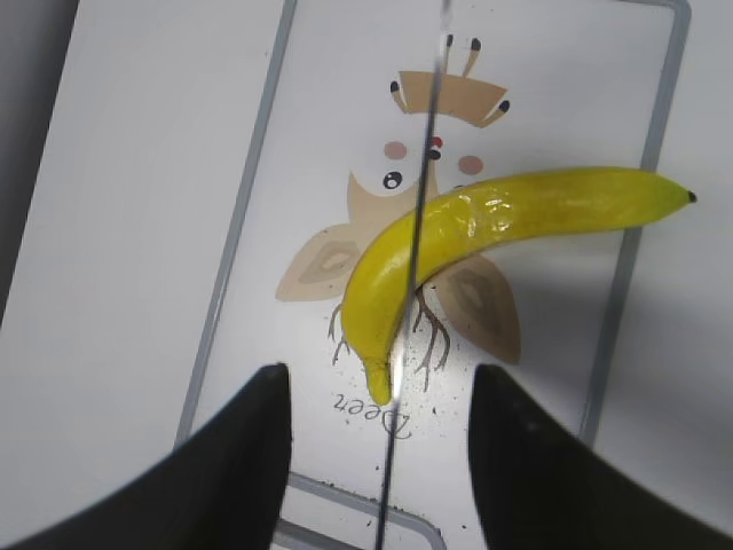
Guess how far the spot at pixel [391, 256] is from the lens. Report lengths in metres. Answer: 0.284
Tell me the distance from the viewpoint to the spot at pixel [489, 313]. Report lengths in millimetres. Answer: 303
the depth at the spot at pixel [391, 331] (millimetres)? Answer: 292
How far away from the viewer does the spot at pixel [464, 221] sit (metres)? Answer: 0.277
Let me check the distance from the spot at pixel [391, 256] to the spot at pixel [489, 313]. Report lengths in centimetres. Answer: 6.5
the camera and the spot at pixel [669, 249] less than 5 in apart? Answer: No.
